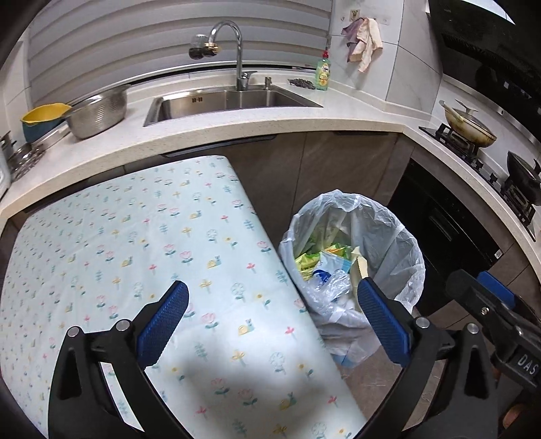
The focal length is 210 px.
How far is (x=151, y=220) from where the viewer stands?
1.015 feet

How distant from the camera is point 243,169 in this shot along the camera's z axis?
0.569m

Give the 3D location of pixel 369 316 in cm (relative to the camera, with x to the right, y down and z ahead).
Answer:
(5.1, 5.0, 9.0)

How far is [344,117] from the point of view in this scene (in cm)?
57.6

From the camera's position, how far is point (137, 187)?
0.368 metres

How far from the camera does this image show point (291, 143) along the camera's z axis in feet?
1.888

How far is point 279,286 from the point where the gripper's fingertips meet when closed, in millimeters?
128

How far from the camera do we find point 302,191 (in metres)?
0.744

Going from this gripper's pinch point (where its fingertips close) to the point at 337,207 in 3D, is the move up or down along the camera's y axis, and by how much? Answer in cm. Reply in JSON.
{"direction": "up", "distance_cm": 5.7}

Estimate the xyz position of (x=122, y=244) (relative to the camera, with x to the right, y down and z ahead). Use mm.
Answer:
(-239, 40, 270)

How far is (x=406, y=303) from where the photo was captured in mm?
229

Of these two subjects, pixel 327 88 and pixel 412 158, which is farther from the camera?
pixel 327 88

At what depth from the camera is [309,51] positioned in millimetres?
888

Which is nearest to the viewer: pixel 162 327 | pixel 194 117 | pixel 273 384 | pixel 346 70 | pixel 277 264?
pixel 162 327

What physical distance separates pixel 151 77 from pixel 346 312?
1117 mm

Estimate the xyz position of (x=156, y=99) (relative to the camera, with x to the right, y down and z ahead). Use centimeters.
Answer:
(-48.8, -51.1, 67.7)

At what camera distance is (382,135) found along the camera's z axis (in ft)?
2.303

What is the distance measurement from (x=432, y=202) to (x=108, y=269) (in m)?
1.051

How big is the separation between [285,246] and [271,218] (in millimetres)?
485

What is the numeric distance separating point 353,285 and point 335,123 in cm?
47.4

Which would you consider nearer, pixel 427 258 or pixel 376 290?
pixel 376 290

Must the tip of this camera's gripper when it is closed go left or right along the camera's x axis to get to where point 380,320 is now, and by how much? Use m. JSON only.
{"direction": "right", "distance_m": 0.051}

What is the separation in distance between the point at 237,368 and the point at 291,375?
57 mm

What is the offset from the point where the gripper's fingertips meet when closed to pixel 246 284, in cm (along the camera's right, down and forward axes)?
(-3.0, 4.6, 11.8)

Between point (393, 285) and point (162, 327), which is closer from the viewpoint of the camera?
point (162, 327)

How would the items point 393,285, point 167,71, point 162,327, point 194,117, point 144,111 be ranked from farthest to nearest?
point 167,71
point 144,111
point 194,117
point 393,285
point 162,327

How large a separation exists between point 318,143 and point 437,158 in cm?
51.3
